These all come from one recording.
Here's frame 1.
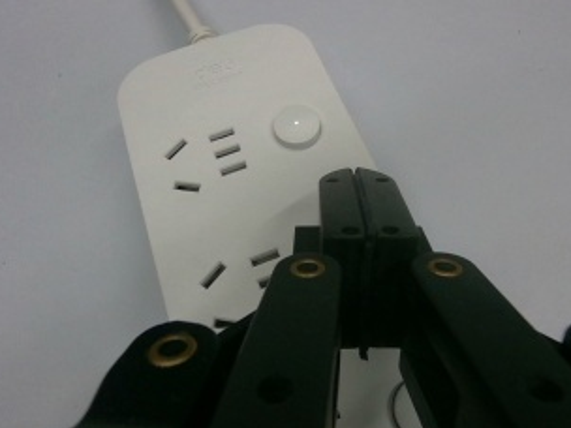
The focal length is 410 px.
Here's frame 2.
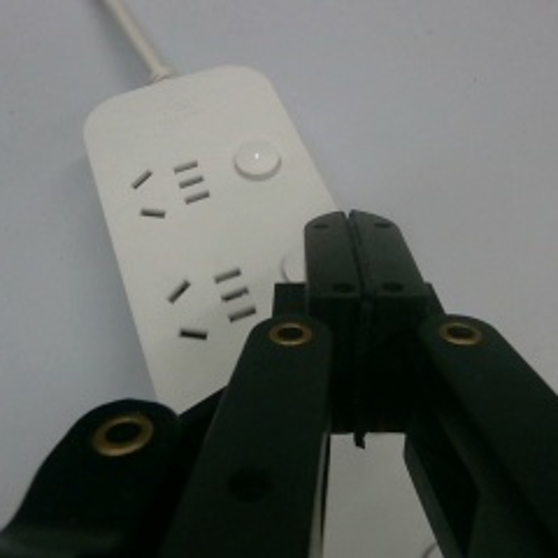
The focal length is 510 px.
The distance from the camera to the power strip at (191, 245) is 15 cm.
